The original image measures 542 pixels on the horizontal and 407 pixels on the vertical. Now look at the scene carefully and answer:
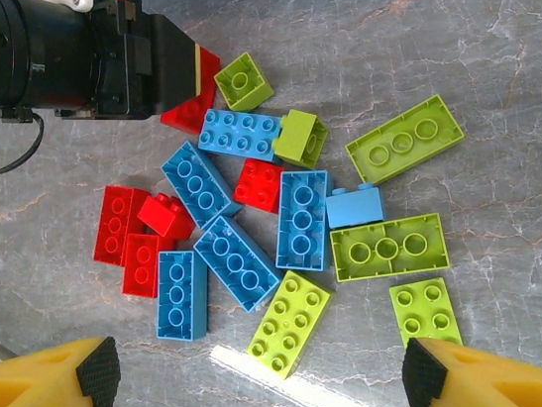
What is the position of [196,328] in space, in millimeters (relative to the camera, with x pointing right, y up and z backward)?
(-53, -90, -275)

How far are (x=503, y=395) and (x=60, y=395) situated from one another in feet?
0.26

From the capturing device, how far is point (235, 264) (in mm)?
270

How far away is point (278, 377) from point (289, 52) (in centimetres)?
23.8

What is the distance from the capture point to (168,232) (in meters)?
0.28

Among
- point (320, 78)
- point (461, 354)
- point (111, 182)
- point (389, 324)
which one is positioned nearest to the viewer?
point (461, 354)

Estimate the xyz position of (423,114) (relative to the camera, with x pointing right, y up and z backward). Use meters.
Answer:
(0.095, 0.056, -0.245)

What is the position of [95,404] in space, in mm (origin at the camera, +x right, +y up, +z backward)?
(-38, -43, -80)

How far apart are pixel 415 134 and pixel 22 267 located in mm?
383

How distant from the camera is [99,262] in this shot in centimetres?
34.2

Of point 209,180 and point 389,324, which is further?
point 209,180

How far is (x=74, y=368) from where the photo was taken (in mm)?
72

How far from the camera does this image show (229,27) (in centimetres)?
32.2

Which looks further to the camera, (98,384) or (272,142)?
(272,142)

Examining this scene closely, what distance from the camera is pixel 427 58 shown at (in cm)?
25.8

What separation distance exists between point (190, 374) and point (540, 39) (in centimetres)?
32.3

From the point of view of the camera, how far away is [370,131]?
0.822ft

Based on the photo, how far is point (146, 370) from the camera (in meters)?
0.31

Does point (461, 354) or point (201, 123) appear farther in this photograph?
point (201, 123)

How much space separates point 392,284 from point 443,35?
0.17 m

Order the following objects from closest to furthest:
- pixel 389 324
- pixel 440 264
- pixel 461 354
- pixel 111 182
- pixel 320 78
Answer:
pixel 461 354 → pixel 440 264 → pixel 389 324 → pixel 320 78 → pixel 111 182

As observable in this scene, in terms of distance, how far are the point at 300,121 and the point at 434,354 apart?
0.627ft

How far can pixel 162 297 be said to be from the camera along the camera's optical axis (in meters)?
0.28
